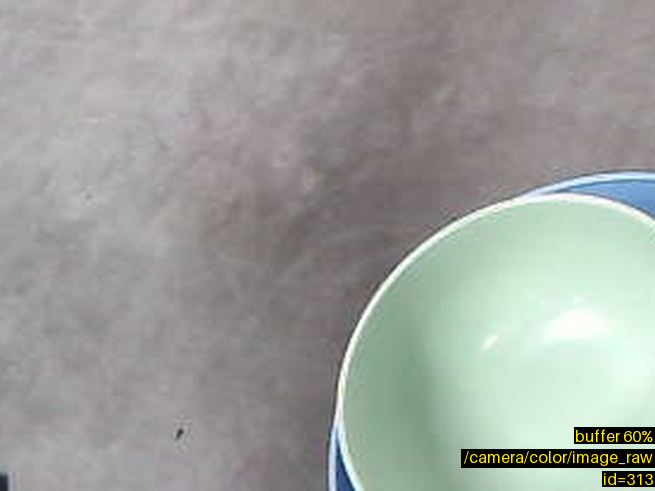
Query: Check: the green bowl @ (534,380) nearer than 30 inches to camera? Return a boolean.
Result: True
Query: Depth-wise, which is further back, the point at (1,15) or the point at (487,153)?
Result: The point at (1,15).
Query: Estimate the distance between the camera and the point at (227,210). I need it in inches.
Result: 21.8 inches.
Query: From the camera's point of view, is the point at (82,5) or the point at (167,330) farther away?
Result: The point at (82,5).
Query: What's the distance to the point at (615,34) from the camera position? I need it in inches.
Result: 19.2 inches.
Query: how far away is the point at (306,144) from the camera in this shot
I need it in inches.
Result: 21.7 inches.
